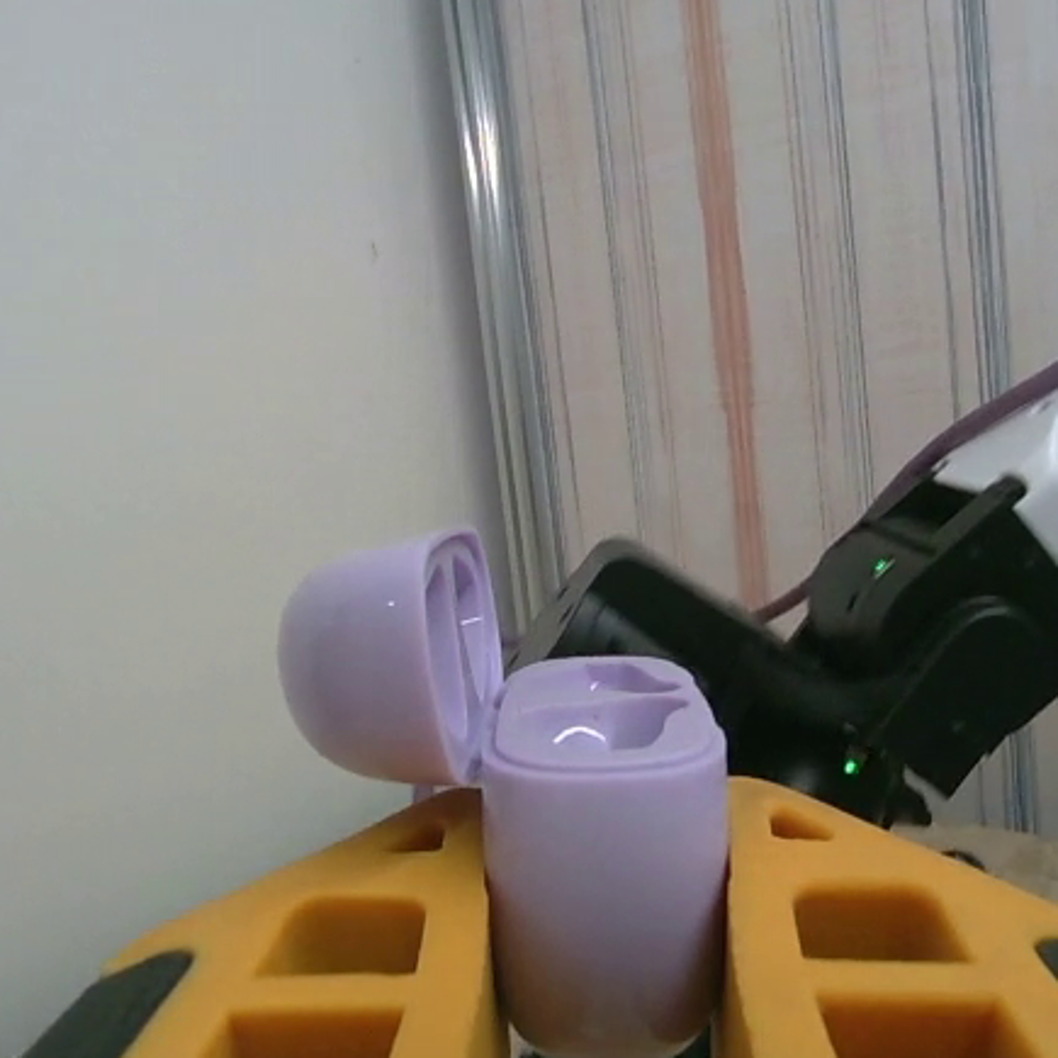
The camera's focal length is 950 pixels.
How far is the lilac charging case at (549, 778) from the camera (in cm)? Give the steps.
Actual size ≈ 4.5 cm
Edge pixels: (385, 550), (714, 1006)
Apparent size = √((714 − 385)² + (1006 − 550)²) = 562 px
Distance = focal length × actual size ÷ apparent size = 950 × 4.5 ÷ 562 = 7.6 cm
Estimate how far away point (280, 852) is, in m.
0.840
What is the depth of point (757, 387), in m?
0.856
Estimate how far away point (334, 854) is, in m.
0.079
